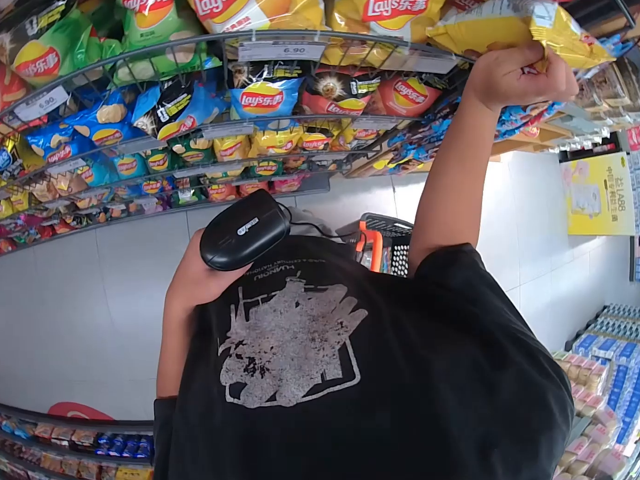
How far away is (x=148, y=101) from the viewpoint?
0.360m

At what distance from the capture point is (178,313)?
32.9 cm

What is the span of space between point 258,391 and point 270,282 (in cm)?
16.4

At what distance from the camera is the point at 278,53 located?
287mm

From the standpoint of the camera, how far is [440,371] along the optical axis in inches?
7.78

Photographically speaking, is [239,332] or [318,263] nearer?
[239,332]

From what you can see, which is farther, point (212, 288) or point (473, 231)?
point (473, 231)

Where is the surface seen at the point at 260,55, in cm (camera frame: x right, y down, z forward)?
(-7.4, -22.0, 28.2)

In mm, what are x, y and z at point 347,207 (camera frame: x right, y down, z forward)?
(148, -175, 1530)

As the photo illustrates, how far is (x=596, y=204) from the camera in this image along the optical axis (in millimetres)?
2021

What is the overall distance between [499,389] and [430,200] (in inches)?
10.51

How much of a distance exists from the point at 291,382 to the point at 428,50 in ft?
1.444

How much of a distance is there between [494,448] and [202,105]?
1.968 feet

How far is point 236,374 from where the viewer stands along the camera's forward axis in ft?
0.810

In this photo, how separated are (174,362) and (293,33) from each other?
446 millimetres

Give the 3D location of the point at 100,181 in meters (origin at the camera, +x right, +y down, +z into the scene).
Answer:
(-0.627, -0.168, 0.617)

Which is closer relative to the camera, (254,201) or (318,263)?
(254,201)

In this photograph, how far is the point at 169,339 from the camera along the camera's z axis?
33.6 centimetres

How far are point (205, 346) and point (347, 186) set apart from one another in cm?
134.4

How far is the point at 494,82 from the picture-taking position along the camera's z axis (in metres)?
0.230

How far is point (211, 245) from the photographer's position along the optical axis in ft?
0.949
